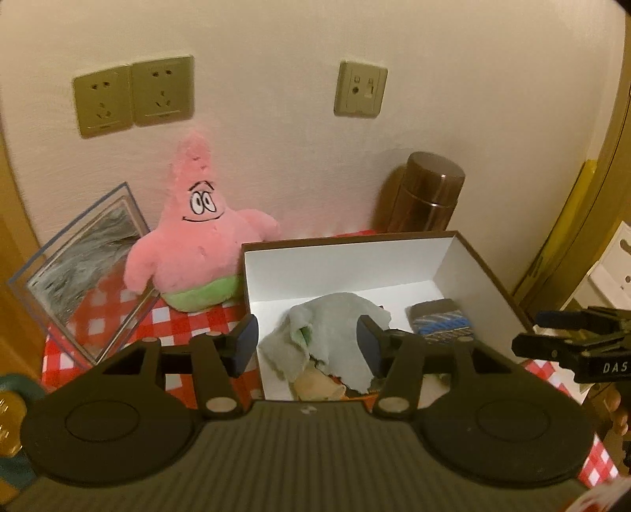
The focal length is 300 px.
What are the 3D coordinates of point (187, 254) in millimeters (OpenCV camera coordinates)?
(-148, 6, 338)

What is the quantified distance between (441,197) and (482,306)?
19.4 cm

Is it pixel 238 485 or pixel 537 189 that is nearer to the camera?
pixel 238 485

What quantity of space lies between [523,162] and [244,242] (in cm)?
87.3

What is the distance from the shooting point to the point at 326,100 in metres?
0.412

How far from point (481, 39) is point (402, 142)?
1.006 feet

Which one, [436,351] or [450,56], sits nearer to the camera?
[436,351]

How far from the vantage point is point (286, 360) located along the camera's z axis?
0.337 metres

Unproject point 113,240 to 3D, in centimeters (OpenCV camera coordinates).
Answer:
(-25.8, -1.3, 32.9)

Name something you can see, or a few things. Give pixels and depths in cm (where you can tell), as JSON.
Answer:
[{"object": "clear plastic case", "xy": [83, 260]}, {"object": "pale grey-green cloth", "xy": [335, 319], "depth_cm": 39.2}, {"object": "brown metal flask", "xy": [426, 193], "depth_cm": 46.3}, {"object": "pink star plush", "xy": [197, 244], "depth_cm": 34.2}]

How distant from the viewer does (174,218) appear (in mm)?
349

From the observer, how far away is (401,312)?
45.1cm

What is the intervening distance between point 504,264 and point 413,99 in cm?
105.0

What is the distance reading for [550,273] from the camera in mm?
1268

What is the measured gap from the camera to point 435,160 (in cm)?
47.7

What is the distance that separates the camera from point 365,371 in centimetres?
35.1

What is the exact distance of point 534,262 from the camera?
134.7 centimetres

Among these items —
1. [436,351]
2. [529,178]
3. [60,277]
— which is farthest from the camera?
[529,178]
